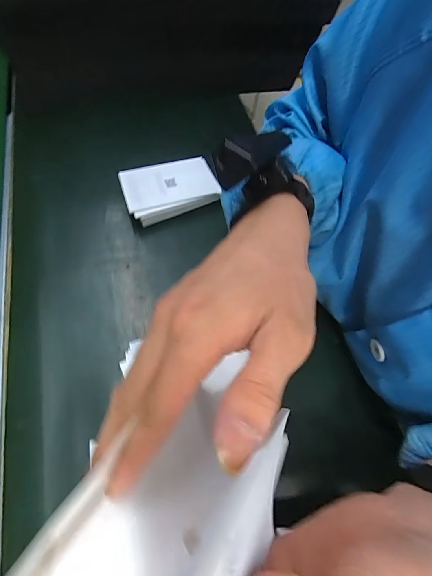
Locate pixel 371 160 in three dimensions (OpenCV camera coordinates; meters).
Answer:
(0.114, -0.096, 0.238)

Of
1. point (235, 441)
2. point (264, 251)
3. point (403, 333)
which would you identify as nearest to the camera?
point (235, 441)

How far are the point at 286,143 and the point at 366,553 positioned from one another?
0.243 m

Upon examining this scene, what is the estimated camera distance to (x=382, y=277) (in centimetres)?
27.8

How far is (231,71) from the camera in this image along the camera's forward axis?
0.509m

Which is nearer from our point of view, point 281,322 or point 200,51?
point 281,322

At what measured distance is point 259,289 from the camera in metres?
0.164

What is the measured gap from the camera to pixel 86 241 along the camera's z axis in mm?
402

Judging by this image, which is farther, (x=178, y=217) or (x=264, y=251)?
(x=178, y=217)

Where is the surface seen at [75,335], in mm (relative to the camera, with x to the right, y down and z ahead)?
(-168, 55, 373)

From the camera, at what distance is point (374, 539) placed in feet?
0.597

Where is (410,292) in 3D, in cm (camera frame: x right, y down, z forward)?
(14.3, 0.1, 25.6)

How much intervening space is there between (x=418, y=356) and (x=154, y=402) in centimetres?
21.9

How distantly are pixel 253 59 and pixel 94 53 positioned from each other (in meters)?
0.262

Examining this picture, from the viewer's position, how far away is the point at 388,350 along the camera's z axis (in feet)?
0.983

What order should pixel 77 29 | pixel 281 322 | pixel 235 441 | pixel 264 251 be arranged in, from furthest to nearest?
pixel 77 29 > pixel 264 251 > pixel 281 322 > pixel 235 441

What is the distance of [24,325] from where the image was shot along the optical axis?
1.250 feet

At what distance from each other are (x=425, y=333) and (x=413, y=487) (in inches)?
3.94

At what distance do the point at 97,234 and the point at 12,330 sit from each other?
0.522 feet

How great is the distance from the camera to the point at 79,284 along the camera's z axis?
0.383m

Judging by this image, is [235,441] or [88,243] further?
[88,243]

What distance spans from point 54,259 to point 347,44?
1.244ft

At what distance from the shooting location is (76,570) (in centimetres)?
15.5
